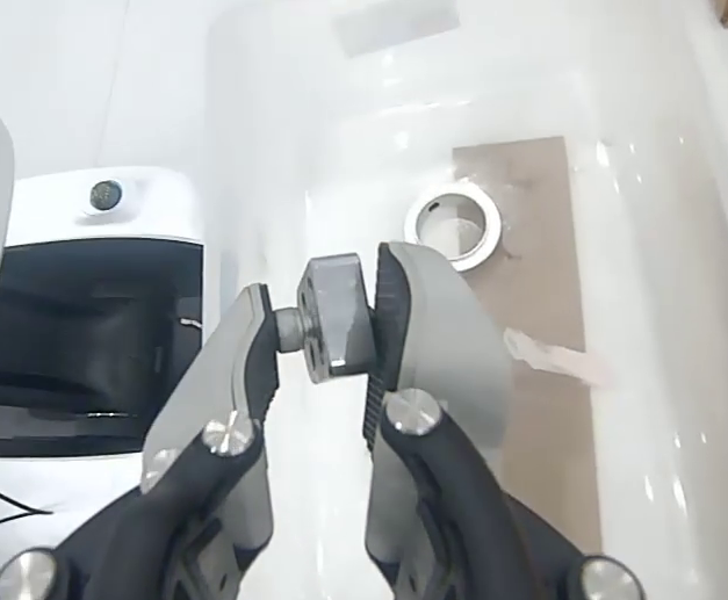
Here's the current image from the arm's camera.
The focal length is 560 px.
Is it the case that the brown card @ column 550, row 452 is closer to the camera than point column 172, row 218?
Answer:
Yes
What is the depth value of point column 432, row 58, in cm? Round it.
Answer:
Around 31 cm.
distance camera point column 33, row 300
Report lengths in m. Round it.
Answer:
Around 0.74 m.
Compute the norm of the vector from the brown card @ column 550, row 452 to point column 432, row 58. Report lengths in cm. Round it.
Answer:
I get 21 cm.
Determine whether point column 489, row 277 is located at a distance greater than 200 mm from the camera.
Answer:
Yes
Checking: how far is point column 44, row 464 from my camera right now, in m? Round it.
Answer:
About 0.71 m.
